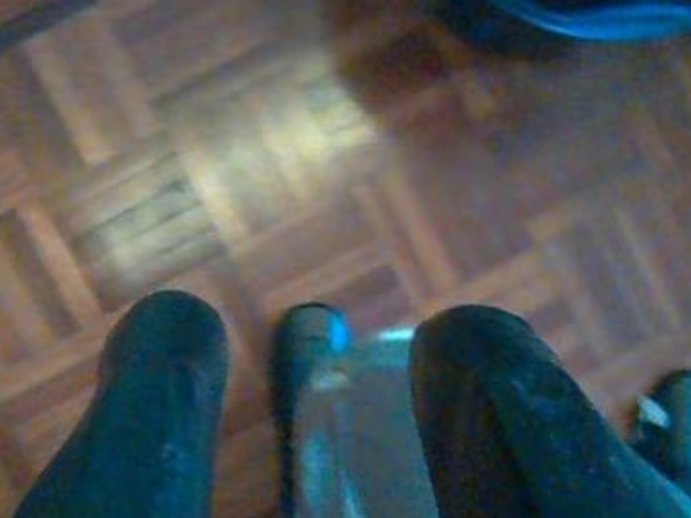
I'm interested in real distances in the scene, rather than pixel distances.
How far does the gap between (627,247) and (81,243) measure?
1.565 feet

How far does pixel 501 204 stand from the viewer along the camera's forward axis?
66.1 centimetres

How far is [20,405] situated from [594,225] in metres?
0.527

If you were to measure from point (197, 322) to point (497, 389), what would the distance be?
0.036 meters

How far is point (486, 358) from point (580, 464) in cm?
1.9

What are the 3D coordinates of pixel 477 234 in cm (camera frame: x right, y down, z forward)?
(11.3, -2.0, 65.9)

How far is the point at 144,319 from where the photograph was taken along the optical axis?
0.294ft

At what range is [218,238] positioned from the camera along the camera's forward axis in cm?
63.4

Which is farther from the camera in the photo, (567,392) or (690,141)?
(690,141)

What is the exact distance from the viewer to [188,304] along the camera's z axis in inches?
3.70

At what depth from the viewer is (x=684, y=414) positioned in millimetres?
655

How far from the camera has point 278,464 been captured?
63.2 cm

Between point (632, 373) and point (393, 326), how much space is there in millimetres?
217

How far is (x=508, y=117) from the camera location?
661mm

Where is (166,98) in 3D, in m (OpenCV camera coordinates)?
(-0.156, -0.139, 0.630)

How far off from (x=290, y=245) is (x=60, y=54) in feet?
0.846

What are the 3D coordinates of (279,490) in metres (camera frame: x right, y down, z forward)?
(-0.058, 0.202, 0.630)

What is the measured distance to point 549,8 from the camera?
502mm

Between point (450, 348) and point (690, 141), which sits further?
point (690, 141)

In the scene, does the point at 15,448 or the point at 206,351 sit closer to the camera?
the point at 206,351

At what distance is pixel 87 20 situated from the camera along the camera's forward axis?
62.2 centimetres
